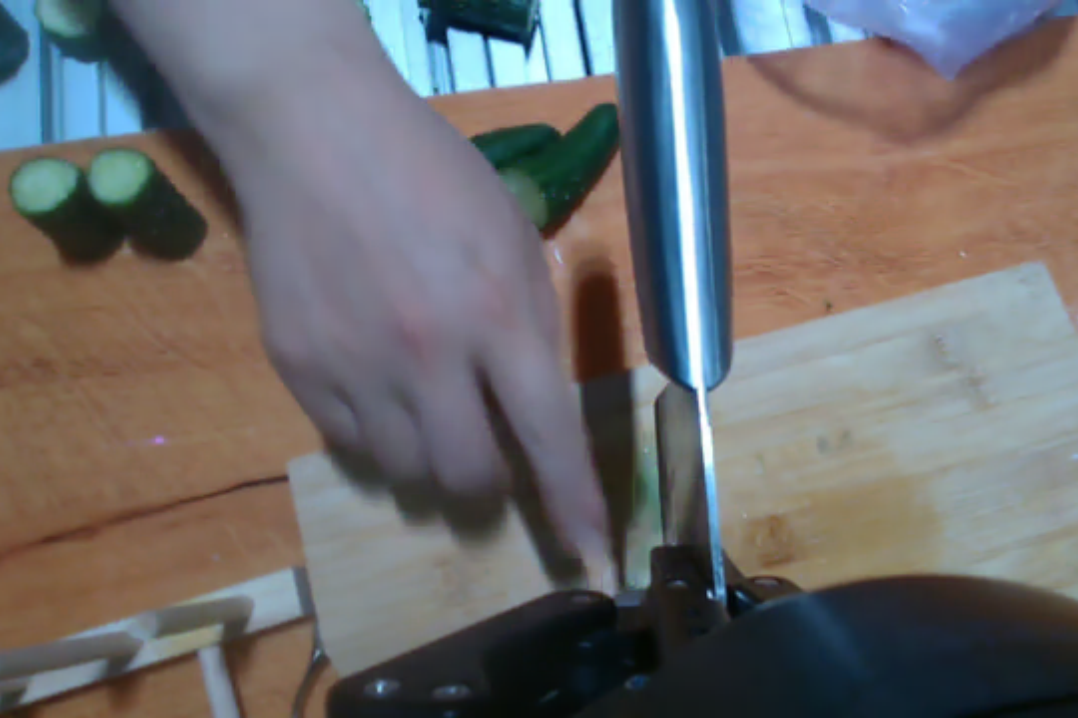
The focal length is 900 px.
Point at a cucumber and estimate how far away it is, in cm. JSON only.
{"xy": [134, 190], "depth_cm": 35.7}
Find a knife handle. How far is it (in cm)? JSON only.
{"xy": [667, 92], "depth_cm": 17.0}
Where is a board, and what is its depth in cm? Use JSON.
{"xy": [919, 449], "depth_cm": 36.5}
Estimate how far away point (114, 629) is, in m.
0.34
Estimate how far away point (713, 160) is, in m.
0.17
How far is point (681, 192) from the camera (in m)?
0.17
